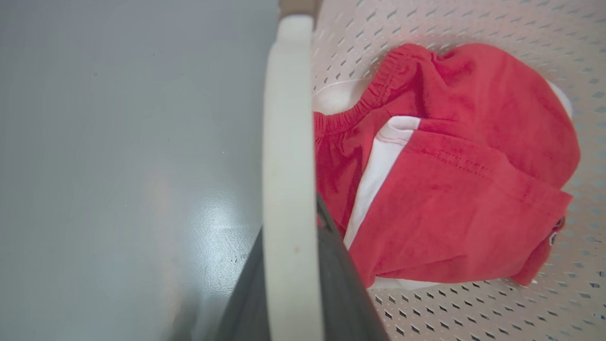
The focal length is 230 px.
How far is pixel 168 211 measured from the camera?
0.216 meters

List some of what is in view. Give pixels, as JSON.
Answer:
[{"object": "laundry basket", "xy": [429, 316]}]

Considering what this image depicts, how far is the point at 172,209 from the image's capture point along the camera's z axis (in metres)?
0.217

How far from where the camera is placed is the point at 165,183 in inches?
8.54
